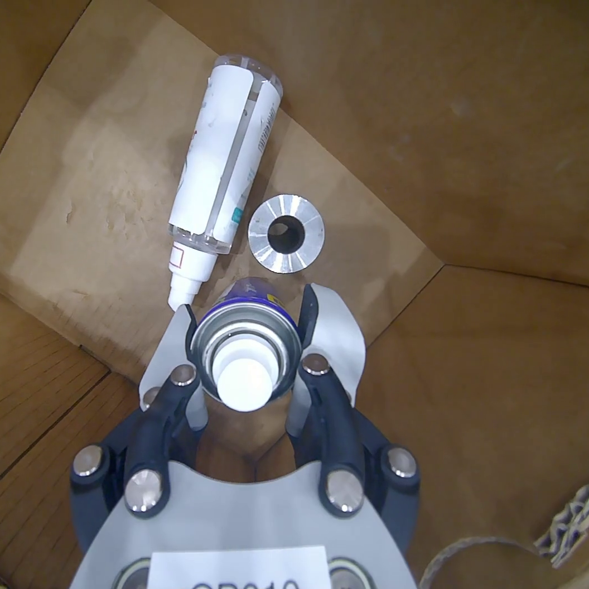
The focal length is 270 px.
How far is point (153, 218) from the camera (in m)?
0.178
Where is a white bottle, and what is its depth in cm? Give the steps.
Pixel: (222, 166)
Endpoints: (181, 174), (248, 196)
Size in the image = √((248 - 181)² + (196 - 174)²) = 71 px
Real size ≈ 3.7 cm
Distance = focal length · real size / size in the image = 270 · 3.7 / 71 = 14.1 cm
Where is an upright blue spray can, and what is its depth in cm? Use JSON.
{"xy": [242, 348], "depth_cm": 8.8}
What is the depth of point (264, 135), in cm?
14.0
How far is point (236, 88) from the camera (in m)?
0.126
